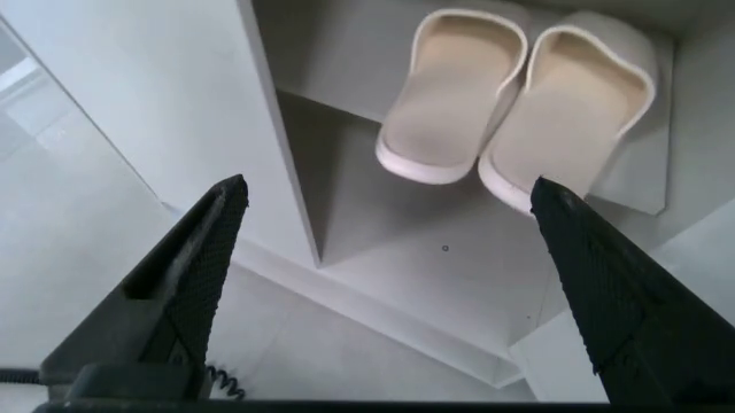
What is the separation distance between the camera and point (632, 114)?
0.26 metres

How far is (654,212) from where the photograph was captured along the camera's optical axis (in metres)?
0.25

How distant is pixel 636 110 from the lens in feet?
0.85

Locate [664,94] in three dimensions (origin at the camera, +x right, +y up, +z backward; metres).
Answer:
(0.239, 0.089, -0.299)

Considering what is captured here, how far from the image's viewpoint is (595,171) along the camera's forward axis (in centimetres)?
24.8

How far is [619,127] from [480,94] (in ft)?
0.33

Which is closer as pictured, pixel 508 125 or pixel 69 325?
pixel 508 125

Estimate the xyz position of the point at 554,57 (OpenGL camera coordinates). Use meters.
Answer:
(0.144, 0.113, -0.286)

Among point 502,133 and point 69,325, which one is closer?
point 502,133

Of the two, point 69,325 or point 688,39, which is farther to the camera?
point 69,325

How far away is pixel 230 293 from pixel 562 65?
475 mm

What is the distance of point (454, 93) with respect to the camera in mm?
269

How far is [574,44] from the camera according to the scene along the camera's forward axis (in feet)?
0.92

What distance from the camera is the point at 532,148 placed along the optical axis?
0.828 feet

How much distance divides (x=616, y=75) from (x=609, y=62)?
11 mm

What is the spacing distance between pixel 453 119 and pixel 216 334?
419 mm

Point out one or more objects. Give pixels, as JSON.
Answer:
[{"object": "bottom compartment floor", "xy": [436, 264]}]

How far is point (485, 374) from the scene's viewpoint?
0.45 m
